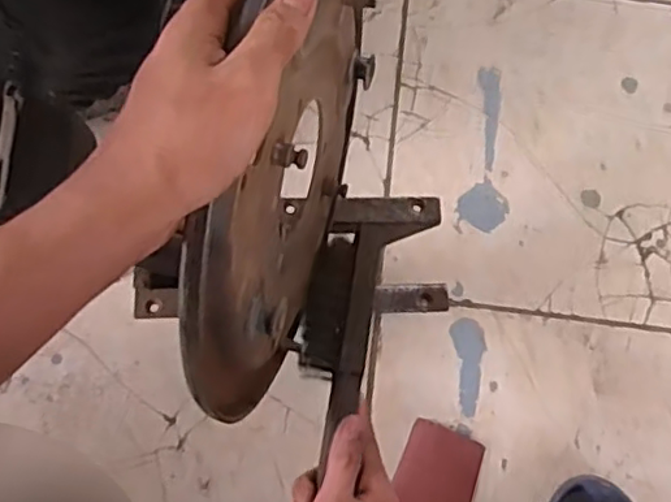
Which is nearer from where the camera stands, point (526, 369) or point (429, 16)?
point (526, 369)

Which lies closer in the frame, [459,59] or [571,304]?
[571,304]

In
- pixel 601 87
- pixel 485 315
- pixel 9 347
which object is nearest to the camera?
pixel 9 347

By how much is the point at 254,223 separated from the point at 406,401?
0.39 meters

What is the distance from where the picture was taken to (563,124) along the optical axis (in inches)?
32.37

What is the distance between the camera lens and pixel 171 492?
0.68 meters

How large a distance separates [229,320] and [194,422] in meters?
0.35

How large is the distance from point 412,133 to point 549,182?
0.516ft

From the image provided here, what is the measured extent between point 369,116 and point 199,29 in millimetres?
512

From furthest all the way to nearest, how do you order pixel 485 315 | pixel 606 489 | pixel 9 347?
pixel 485 315, pixel 606 489, pixel 9 347

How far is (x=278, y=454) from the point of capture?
693 mm

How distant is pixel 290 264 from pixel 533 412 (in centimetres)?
34.2

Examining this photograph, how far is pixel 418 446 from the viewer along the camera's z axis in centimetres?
70.2

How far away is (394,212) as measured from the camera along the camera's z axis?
631 millimetres

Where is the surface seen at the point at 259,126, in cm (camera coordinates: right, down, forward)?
(-3.0, -5.0, 29.4)

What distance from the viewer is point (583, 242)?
773mm

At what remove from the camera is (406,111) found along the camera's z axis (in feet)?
2.69

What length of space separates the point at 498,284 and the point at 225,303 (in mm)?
442

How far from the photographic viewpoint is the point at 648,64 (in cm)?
84.8

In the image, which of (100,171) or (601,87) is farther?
(601,87)

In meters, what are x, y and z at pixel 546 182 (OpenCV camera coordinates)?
(0.229, -0.074, 0.794)

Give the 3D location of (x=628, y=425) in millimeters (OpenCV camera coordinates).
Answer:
(283, 167, 721)

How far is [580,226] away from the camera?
77.9cm
